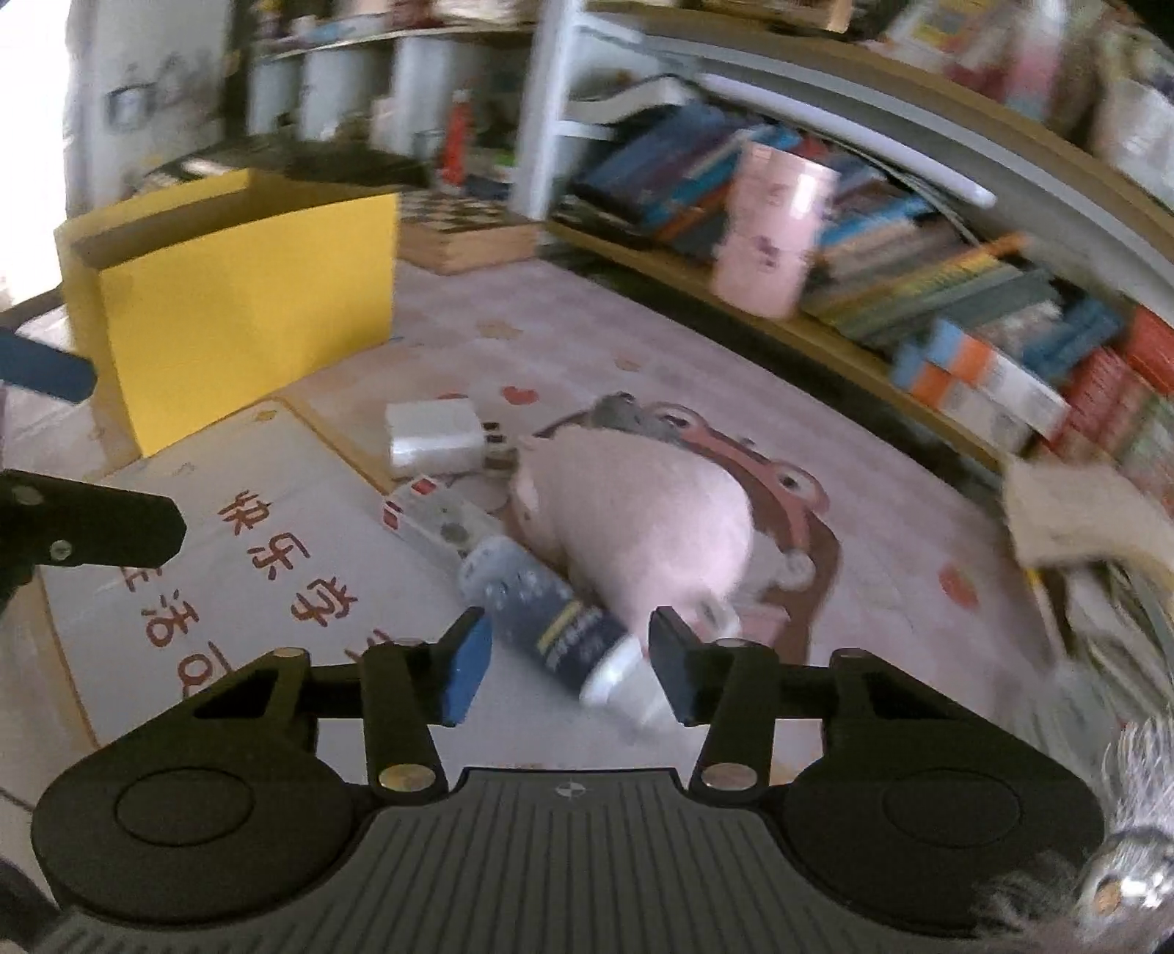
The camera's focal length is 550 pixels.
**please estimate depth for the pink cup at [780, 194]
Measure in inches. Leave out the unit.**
16.4

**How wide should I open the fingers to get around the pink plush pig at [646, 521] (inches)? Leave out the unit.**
2.8

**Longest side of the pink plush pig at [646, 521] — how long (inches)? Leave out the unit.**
4.1

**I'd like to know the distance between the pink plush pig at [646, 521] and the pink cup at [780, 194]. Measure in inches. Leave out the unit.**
15.1

